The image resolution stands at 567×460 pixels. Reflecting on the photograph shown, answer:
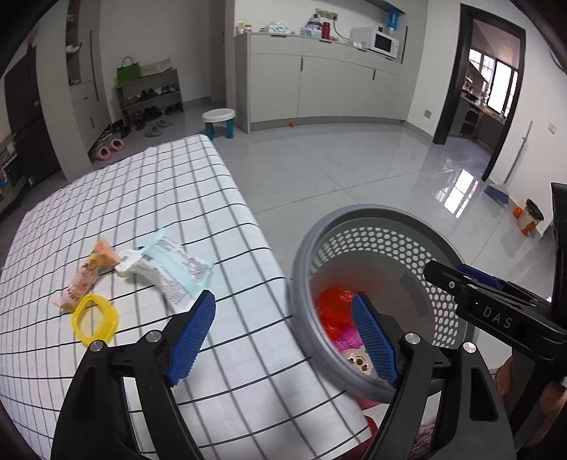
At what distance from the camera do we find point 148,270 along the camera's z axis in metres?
0.20

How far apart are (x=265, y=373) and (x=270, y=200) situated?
3.003 feet

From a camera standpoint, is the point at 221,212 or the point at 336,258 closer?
the point at 221,212

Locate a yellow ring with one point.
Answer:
(93,318)

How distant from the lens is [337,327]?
382mm

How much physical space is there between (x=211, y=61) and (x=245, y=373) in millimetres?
3160

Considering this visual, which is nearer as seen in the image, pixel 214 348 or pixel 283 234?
pixel 214 348

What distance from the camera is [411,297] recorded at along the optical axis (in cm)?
33.7

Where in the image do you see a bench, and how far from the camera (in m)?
[149,198], 0.330 m

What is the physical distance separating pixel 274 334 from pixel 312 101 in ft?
6.17

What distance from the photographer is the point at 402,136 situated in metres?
1.90

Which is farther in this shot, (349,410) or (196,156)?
(196,156)

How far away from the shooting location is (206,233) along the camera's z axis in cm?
28.0

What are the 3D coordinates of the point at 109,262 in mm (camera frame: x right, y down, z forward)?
(-224, 32, 212)

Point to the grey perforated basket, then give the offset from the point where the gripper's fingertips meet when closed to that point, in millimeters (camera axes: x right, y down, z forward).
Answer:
(358, 216), offset (107, -65, 166)

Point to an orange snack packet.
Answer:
[88, 274]

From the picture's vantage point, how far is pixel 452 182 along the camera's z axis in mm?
1375

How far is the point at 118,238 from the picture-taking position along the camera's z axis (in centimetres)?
26.6

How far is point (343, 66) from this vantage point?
1.40 meters

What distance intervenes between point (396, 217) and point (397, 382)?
0.29 m

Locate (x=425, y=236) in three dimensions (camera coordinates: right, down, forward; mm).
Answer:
(222, 0, 291)
